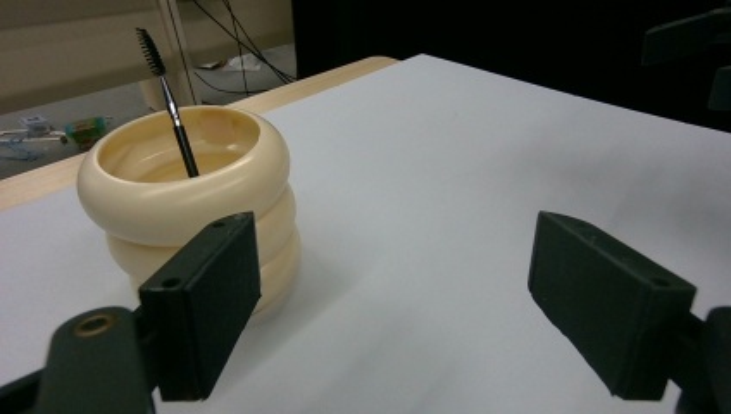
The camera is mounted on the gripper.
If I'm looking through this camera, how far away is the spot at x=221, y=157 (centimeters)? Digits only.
24.8
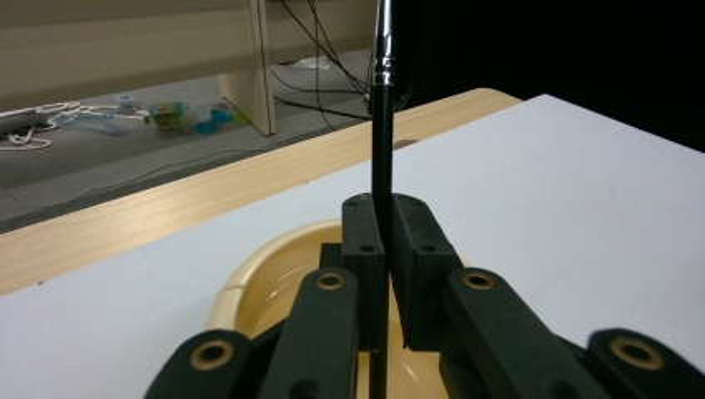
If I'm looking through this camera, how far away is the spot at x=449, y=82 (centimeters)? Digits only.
129.1
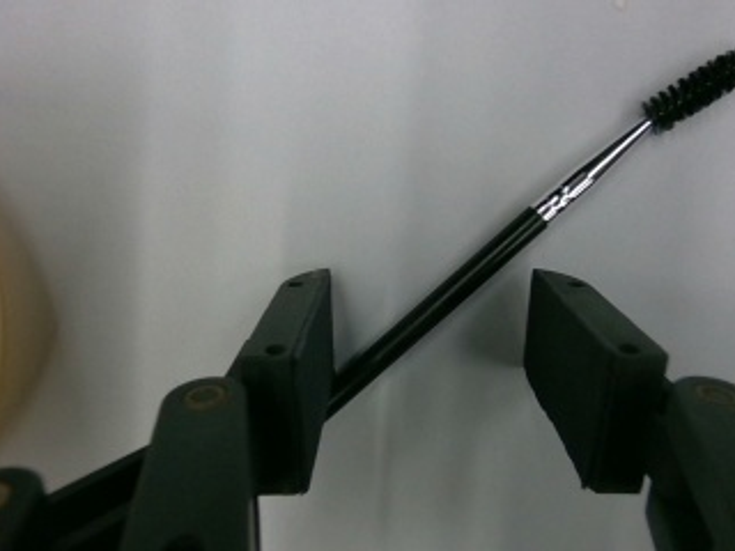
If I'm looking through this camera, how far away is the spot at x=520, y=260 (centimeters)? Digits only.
10.7
